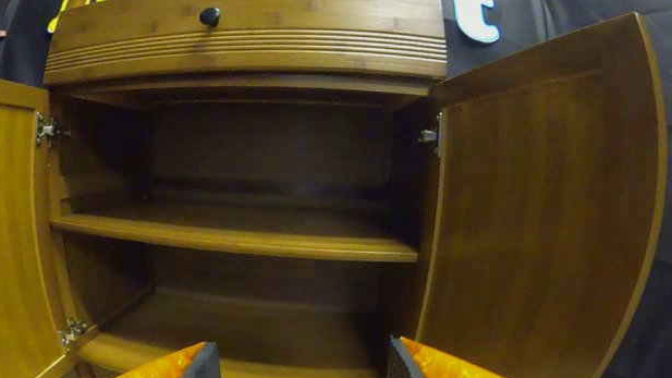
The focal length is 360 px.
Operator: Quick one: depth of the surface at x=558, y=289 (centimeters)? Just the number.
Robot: 18.7
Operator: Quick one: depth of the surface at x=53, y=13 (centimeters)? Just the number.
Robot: 65.8
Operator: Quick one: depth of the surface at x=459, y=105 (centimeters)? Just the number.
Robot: 33.4
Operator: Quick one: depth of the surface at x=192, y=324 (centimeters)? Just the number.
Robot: 62.1
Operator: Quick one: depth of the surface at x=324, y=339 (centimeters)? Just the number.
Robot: 64.3
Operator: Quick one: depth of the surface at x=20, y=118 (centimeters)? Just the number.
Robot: 30.0
